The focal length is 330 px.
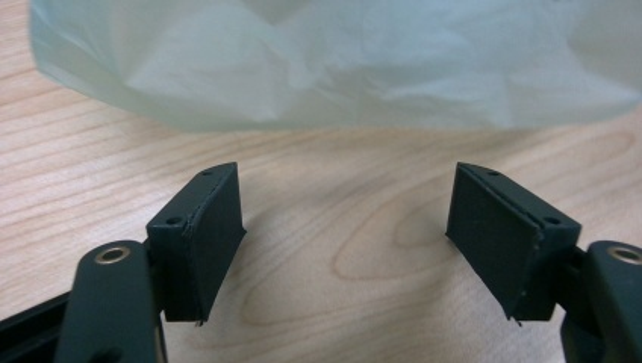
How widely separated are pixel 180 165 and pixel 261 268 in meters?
0.06

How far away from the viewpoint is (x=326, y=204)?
0.15 metres

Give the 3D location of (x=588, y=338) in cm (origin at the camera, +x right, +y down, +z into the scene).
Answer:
(5.3, 3.1, 6.5)

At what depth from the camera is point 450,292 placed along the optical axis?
13.9 centimetres

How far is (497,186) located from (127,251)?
92 mm

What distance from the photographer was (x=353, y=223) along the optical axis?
5.83 inches

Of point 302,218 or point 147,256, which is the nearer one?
point 147,256

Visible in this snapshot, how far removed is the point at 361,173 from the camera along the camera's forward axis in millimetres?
157

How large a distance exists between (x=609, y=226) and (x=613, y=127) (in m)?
0.06

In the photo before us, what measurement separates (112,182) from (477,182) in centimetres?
14.7

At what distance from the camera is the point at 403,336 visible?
133mm

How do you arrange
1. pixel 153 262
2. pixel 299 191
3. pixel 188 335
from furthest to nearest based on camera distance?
pixel 299 191
pixel 188 335
pixel 153 262

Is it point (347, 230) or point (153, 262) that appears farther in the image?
point (347, 230)

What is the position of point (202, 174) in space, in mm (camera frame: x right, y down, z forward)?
(-35, -2, 98)

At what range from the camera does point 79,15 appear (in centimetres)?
13.8

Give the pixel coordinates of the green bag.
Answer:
(333, 61)

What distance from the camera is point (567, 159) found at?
0.16 metres

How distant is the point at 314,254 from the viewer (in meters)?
0.14
